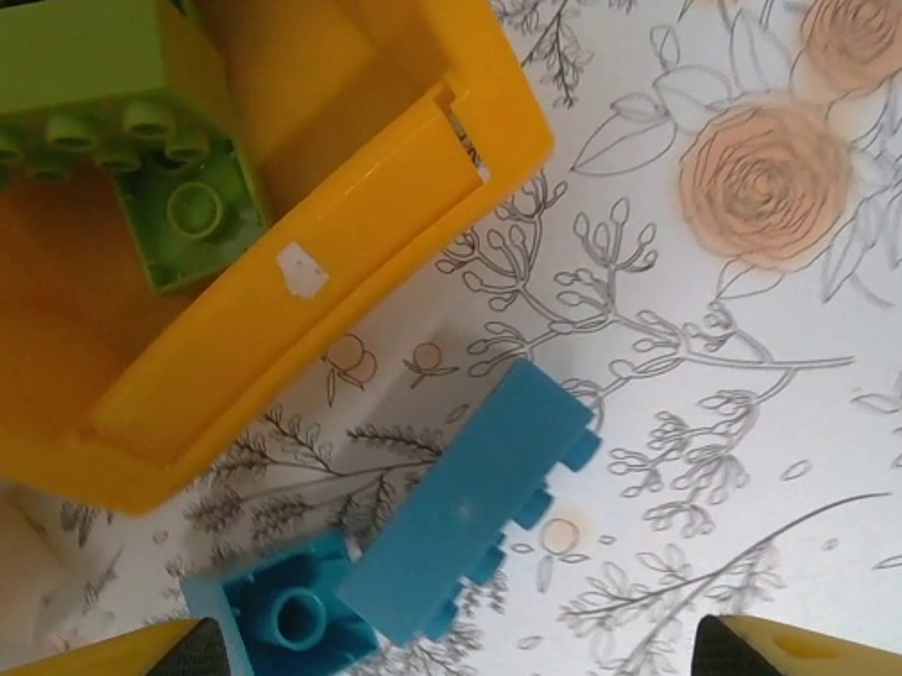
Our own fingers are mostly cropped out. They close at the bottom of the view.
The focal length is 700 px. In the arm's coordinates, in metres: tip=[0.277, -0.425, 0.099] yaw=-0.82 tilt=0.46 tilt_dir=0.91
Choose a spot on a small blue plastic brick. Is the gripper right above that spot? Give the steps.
Small blue plastic brick: at (442, 539)
Going straight down, the gripper lands at: (475, 564)
Error right in the image ≈ -0.007 m
Error up in the image ≈ 0.006 m
Image right, in the arm's axes = (cos(yaw), sin(yaw)) = (cos(-0.82), sin(-0.82)) = (0.682, -0.731)
Image up, in the arm's axes = (-sin(yaw), cos(yaw)) = (0.731, 0.682)
Move = error right × image right + error up × image up = -0.007 × (0.682, -0.731) + 0.006 × (0.731, 0.682) = (0.000, 0.009) m
New position = tip + move = (0.277, -0.425) + (0.000, 0.009) = (0.277, -0.416) m
Distance to move = √(0.000² + 0.009²) = 0.009 m
Lined up (within 0.02 m)? 0.009 < 0.02, so yes
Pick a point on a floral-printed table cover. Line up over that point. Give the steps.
Floral-printed table cover: at (756, 260)
Going straight down, the gripper lands at: (475, 564)
Error right in the image ≈ 0.066 m
Error up in the image ≈ 0.066 m
Image right, in the arm's axes = (cos(yaw), sin(yaw)) = (cos(-0.82), sin(-0.82)) = (0.682, -0.731)
Image up, in the arm's axes = (-sin(yaw), cos(yaw)) = (0.731, 0.682)
Move = error right × image right + error up × image up = 0.066 × (0.682, -0.731) + 0.066 × (0.731, 0.682) = (0.093, -0.003) m
New position = tip + move = (0.277, -0.425) + (0.093, -0.003) = (0.370, -0.428) m
Distance to move = √(0.093² + (-0.003)²) = 0.093 m
Lined up already (within 0.02 m)? 0.093 ≥ 0.02, so no
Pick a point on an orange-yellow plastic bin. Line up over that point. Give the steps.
Orange-yellow plastic bin: at (29, 360)
Going straight down, the gripper lands at: (475, 564)
Error right in the image ≈ -0.093 m
Error up in the image ≈ 0.043 m
Image right, in the arm's axes = (cos(yaw), sin(yaw)) = (cos(-0.82), sin(-0.82)) = (0.682, -0.731)
Image up, in the arm's axes = (-sin(yaw), cos(yaw)) = (0.731, 0.682)
Move = error right × image right + error up × image up = -0.093 × (0.682, -0.731) + 0.043 × (0.731, 0.682) = (-0.032, 0.097) m
New position = tip + move = (0.277, -0.425) + (-0.032, 0.097) = (0.245, -0.328) m
Distance to move = √((-0.032)² + 0.097²) = 0.102 m
Lined up already (within 0.02 m)? 0.102 ≥ 0.02, so no
